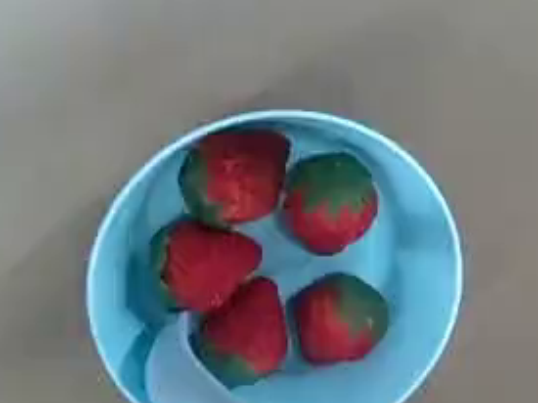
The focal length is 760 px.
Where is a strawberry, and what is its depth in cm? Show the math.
Pixel: (231, 175)
Edge pixels: (179, 177), (282, 177)
Size in pixels = 282 - 179 = 103 px
Physical size ~ 3.3 cm
Depth = focal length * physical size / size in pixels = 760 * 3.3 / 103 = 24.3 cm
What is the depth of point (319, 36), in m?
0.263
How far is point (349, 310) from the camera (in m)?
0.267
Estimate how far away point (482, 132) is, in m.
0.288
